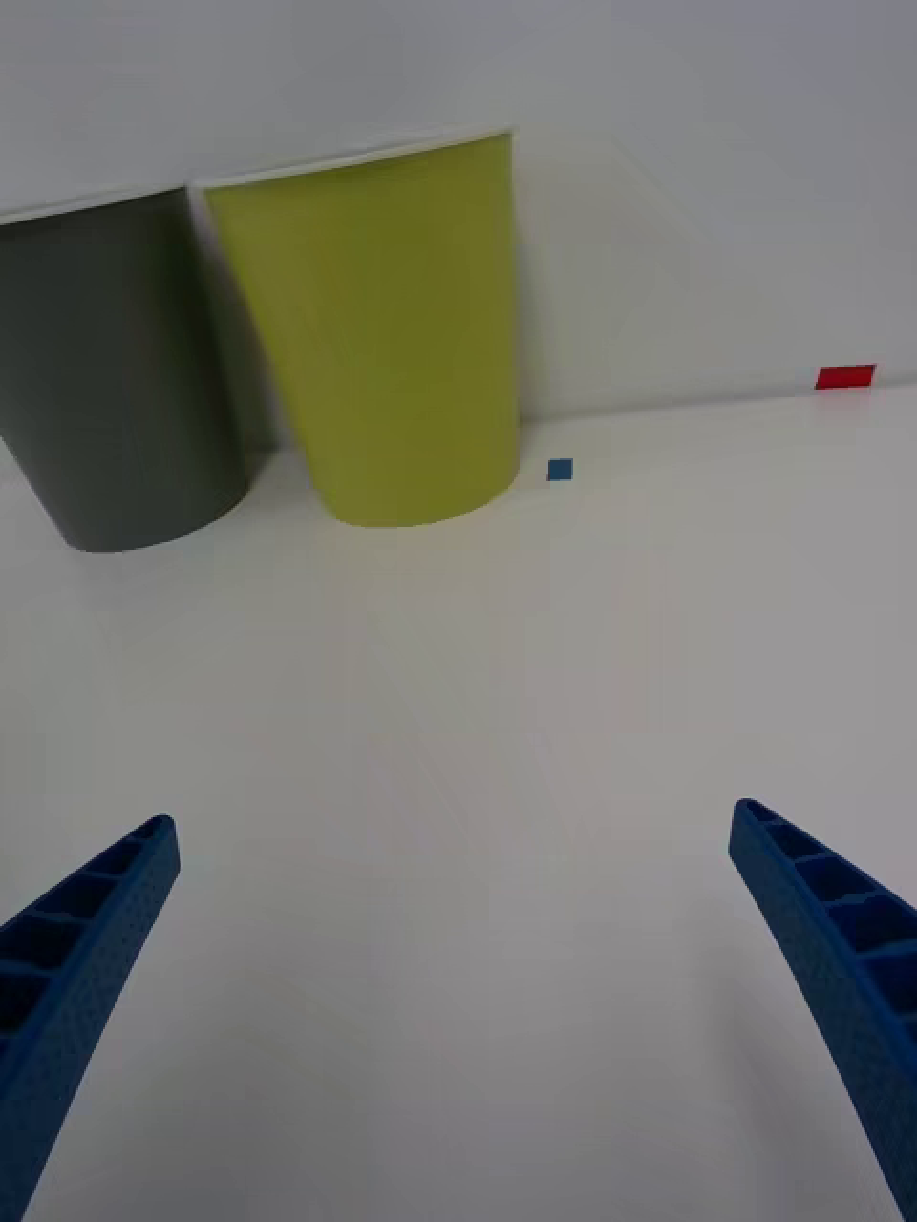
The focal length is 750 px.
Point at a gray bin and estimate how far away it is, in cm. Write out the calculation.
Position in the image: (113, 363)
Endpoints: (71, 210), (143, 544)
Apparent size = sqrt((143 - 71)^2 + (544 - 210)^2) = 342 px
Actual size ≈ 22.9 cm
Depth = focal length * actual size / apparent size = 750 * 22.9 / 342 = 50.2 cm
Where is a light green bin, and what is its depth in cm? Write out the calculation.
Position in the image: (390, 325)
Endpoints: (355, 161), (429, 522)
Apparent size = sqrt((429 - 355)^2 + (522 - 161)^2) = 369 px
Actual size ≈ 22.8 cm
Depth = focal length * actual size / apparent size = 750 * 22.8 / 369 = 46.3 cm
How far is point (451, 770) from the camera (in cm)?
33.5
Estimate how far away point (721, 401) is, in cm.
64.6
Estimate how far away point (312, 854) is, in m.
0.308
